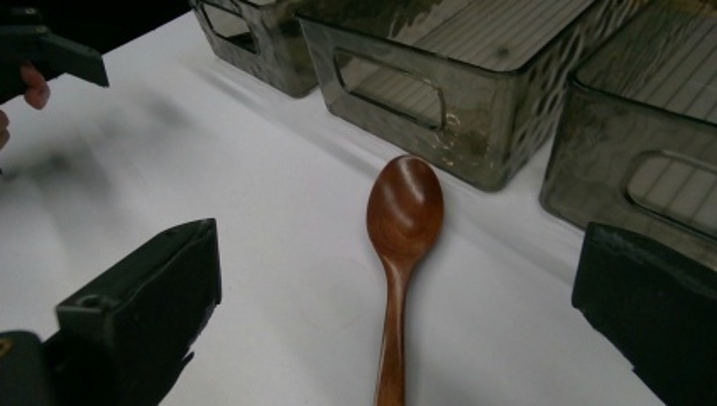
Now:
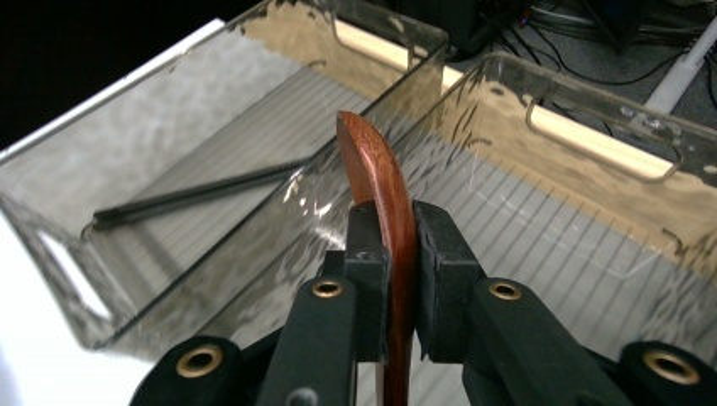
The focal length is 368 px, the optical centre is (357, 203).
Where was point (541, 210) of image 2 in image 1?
[561, 0]
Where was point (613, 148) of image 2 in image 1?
out of view
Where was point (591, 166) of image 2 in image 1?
out of view
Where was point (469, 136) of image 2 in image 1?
out of view
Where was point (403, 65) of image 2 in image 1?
out of view
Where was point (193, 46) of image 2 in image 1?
out of view
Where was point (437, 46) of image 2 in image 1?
out of view
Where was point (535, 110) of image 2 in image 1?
out of view
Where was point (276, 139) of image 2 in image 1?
out of view
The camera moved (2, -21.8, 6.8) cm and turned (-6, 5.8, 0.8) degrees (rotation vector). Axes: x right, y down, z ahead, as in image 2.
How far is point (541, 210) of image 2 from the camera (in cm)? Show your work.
In image 1: (561, 0)
Lens distortion: small
Without the rotation = (561, 0) rotated by (6, -5.8, -0.8) degrees = (523, -44)
Disparity in y = -44 − 210 = -254 px
Pixels from centre = -44 − 203 = -247 px
Depth = (focal length × move down − pixels from centre × move ahead) / disparity = (368 × (-21.8) − (-247) × 6.8) / (-254) = (-8022.4 − (-1679.6)) / (-254) = -6342.8 / (-254) = 25.0 cm
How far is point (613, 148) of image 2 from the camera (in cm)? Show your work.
In image 1: out of view, so can't triangulate
Estimated depth ≈ 22.5 cm
